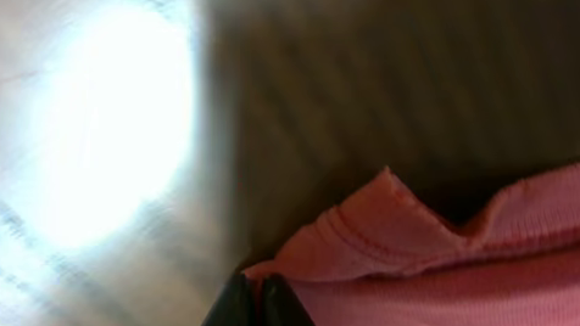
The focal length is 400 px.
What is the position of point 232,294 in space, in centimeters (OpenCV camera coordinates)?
(-1.2, 2.7, 7.9)

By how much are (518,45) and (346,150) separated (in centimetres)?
3.9

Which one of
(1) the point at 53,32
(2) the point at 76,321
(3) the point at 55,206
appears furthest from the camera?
(2) the point at 76,321

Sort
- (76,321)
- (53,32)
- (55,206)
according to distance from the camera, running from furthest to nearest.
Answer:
(76,321) → (55,206) → (53,32)

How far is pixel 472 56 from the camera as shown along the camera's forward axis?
0.081m

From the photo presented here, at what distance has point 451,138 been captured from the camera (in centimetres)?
9.1

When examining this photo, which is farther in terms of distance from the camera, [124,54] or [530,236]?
[530,236]

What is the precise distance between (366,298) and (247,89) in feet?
0.226

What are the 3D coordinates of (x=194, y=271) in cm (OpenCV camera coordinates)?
(-2.6, 3.0, 10.8)

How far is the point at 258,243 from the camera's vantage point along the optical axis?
0.339ft

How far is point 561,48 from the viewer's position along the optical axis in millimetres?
80

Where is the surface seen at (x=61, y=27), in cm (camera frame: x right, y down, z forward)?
(-4.5, -2.7, 7.4)

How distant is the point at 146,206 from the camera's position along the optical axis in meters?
0.096

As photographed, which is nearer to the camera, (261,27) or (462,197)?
(261,27)

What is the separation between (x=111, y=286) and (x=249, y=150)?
0.060 meters

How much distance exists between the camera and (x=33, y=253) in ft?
0.337

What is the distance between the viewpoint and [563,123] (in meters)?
0.089

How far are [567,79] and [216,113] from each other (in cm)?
7.2

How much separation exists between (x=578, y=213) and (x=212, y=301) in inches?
3.89

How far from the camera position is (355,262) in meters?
0.106

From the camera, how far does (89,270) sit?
0.106m

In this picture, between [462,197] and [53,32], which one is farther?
[462,197]

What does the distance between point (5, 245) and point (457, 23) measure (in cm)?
12.1
